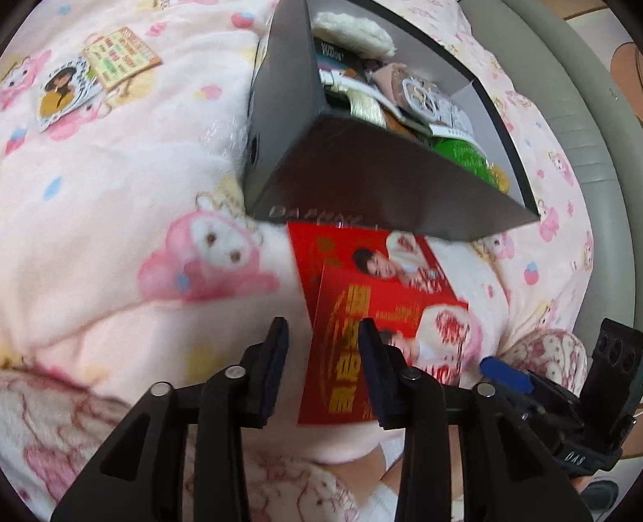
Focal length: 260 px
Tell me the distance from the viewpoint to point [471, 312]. 20.5 cm.
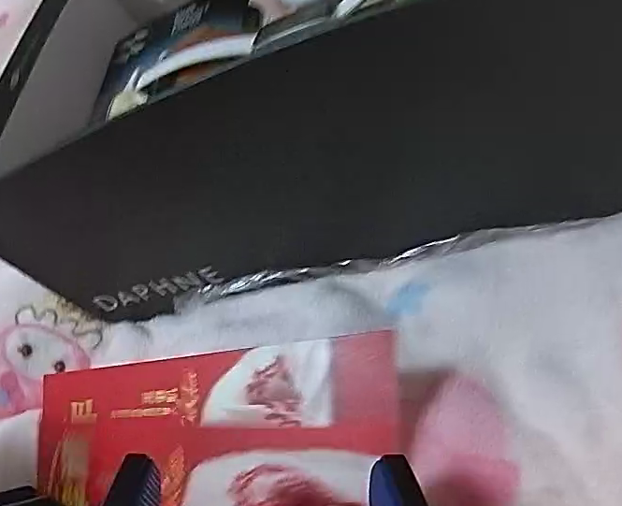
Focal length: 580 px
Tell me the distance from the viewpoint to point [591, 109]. 16.2 cm.
